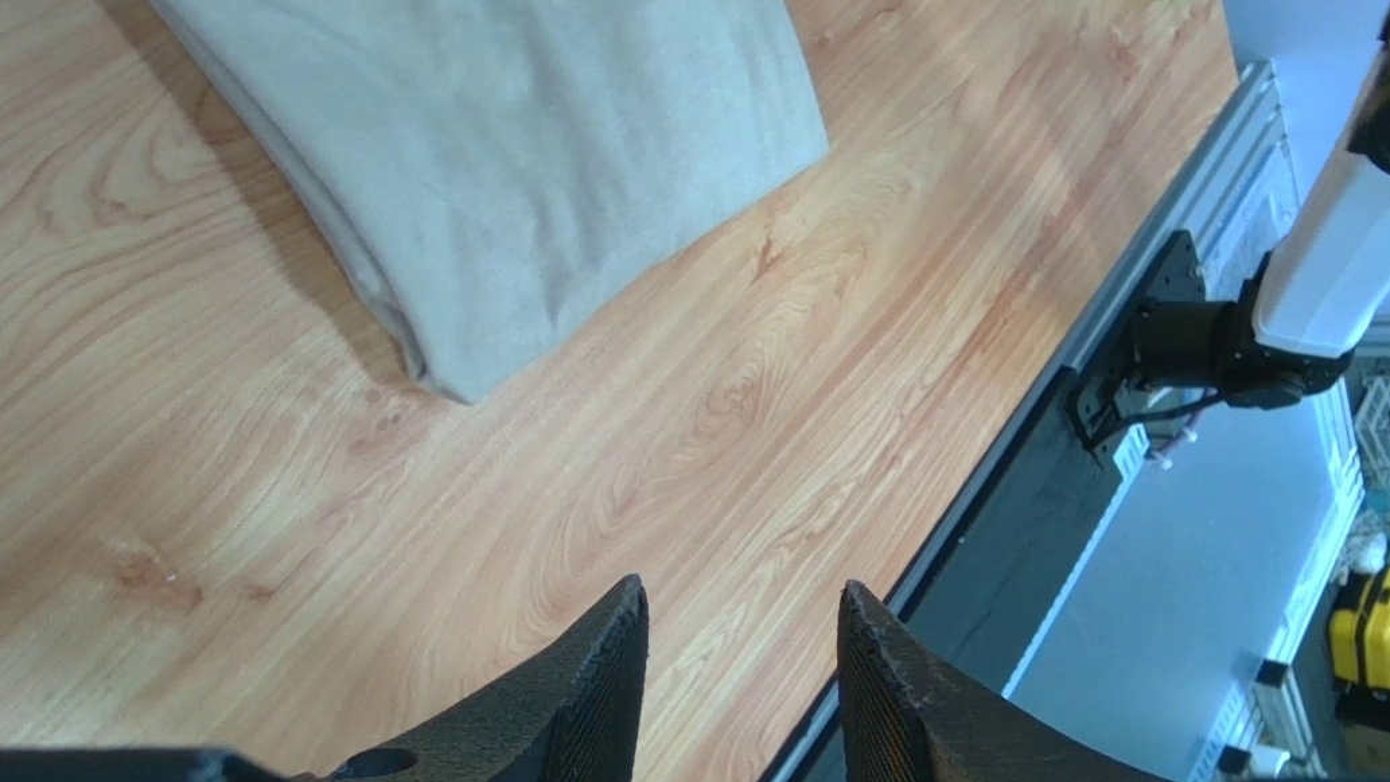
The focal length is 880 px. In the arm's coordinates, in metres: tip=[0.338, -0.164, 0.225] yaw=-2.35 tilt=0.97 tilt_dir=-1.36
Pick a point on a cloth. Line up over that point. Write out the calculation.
Cloth: pixel (513, 143)
Where the gripper would land: (374, 487)
Offset right in the image ≈ 0.051 m
Offset up in the image ≈ 0.128 m
Image right, in the arm's axes = (cos(yaw), sin(yaw)) = (cos(-2.35), sin(-2.35)) = (-0.703, -0.711)
Image up, in the arm's axes = (-sin(yaw), cos(yaw)) = (0.711, -0.703)
Move = offset right * image right + offset up * image up = 0.051 * (-0.703, -0.711) + 0.128 * (0.711, -0.703) = (0.055, -0.126) m
Target = tip + move = (0.338, -0.164) + (0.055, -0.126) = (0.393, -0.290) m
Length of the move = sqrt(0.055^2 + (-0.126)^2) = 0.137 m
Lined up before moving (within 0.02 m)? 0.137 >= 0.02, so no
